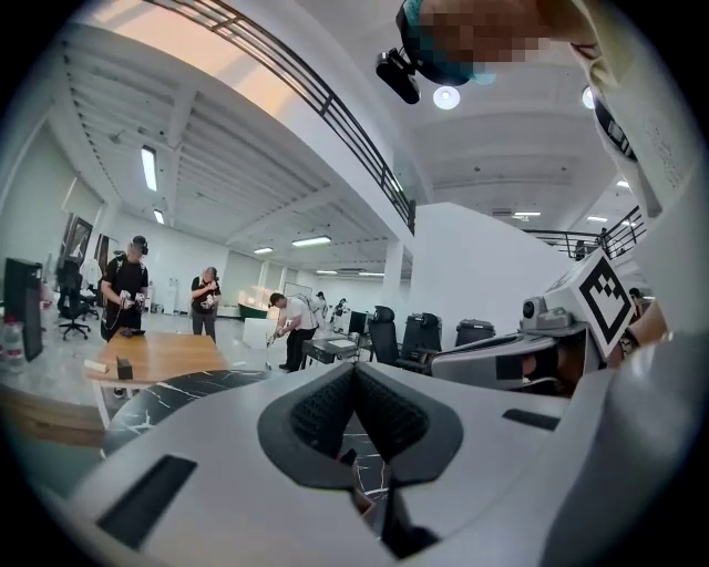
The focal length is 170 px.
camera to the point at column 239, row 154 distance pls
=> Roughly 151.0 centimeters.
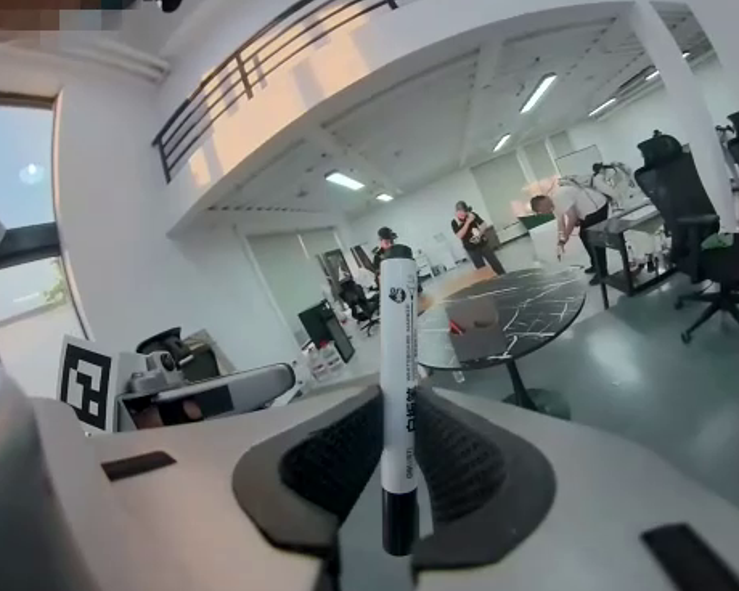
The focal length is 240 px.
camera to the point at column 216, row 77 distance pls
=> Roughly 181.5 centimeters.
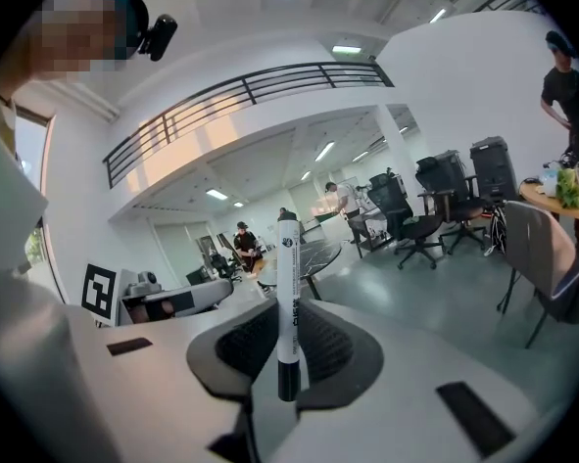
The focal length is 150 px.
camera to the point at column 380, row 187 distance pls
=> Roughly 170.6 centimeters.
